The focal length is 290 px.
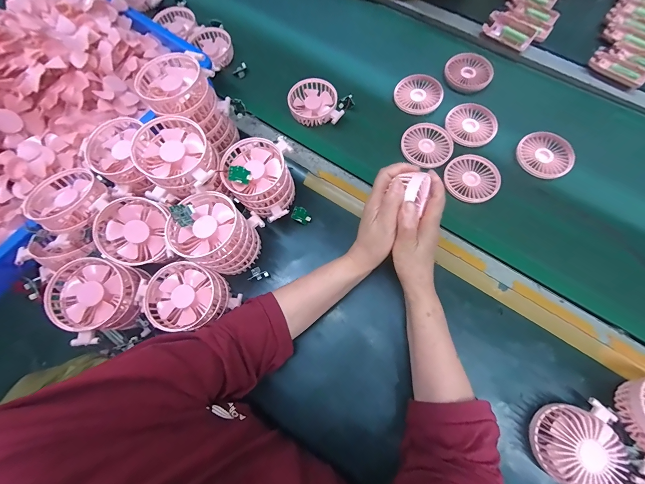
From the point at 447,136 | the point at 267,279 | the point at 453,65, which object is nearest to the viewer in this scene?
the point at 267,279

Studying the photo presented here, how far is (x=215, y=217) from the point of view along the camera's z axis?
1.233ft

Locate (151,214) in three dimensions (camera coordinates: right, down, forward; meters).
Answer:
(-0.242, -0.039, 0.413)

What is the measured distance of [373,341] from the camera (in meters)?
0.409

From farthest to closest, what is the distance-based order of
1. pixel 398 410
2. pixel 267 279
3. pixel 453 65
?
pixel 453 65 > pixel 267 279 > pixel 398 410

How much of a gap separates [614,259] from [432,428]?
0.405 metres

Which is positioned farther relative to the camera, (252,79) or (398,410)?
(252,79)

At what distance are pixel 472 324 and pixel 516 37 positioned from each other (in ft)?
1.877

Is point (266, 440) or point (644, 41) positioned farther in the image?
point (644, 41)

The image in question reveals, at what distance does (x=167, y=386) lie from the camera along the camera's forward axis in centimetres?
25.4

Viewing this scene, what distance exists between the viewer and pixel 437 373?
337 millimetres

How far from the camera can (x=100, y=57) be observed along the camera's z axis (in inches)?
18.97

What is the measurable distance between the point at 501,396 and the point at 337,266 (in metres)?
0.285

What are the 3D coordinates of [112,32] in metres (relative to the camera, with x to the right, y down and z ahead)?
(-0.364, -0.365, 0.506)

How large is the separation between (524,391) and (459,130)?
425mm

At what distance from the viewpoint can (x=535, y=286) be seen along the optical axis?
1.389 feet

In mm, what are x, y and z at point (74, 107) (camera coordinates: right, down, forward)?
(-402, -218, 473)

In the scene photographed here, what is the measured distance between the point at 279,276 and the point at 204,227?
0.498 ft

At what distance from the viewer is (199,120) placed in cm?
44.2

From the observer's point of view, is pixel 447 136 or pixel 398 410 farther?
pixel 447 136

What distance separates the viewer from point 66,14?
49.3 centimetres

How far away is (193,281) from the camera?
1.356ft

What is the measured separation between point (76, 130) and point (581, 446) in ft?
2.644
